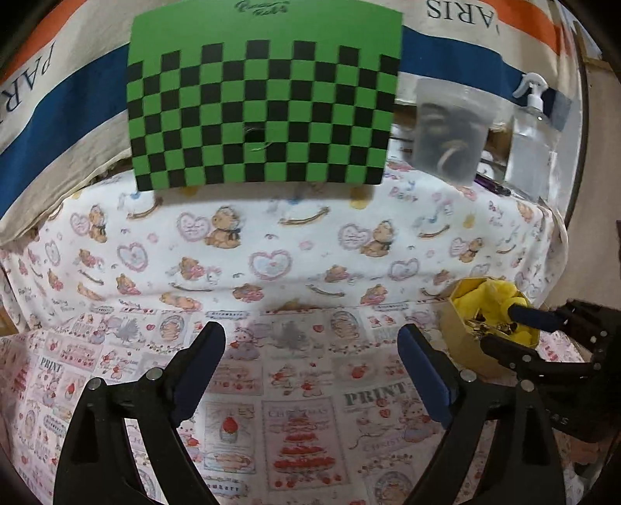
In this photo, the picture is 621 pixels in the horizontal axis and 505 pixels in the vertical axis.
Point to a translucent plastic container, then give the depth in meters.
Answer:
(450, 128), 0.177 meters

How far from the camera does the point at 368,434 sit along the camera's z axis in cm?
13.7

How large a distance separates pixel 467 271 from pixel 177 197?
1.056ft

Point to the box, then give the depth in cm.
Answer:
(465, 342), 17.9 cm

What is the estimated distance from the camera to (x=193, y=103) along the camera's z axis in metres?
0.105

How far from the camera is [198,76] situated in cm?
9.6

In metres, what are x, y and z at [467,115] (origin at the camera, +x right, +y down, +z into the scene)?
(0.154, -0.140, 0.162)

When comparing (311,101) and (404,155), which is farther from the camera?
(404,155)

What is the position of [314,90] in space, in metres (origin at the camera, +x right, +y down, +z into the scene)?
(0.003, -0.098, 0.113)

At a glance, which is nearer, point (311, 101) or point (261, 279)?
point (311, 101)

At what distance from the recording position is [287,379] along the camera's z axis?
17.7cm

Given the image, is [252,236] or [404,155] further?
[404,155]

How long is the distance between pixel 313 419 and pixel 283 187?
0.174 metres

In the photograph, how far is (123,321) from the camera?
200 mm

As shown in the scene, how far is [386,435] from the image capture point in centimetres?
13.5

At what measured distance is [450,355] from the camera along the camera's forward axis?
19.8cm

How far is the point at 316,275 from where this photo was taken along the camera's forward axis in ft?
0.716

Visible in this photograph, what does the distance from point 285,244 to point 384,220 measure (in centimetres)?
8.7

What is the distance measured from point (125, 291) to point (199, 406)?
145mm

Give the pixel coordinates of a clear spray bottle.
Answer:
(532,143)
